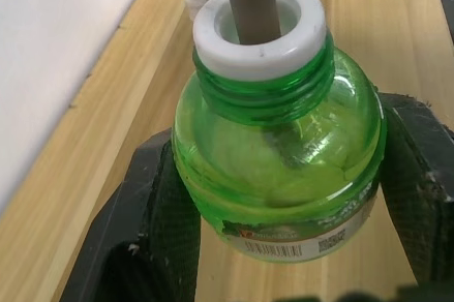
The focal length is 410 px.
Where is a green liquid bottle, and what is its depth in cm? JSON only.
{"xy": [278, 171], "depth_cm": 7.1}
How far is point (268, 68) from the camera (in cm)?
6.1
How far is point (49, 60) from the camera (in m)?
0.271
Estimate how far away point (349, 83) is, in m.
0.076
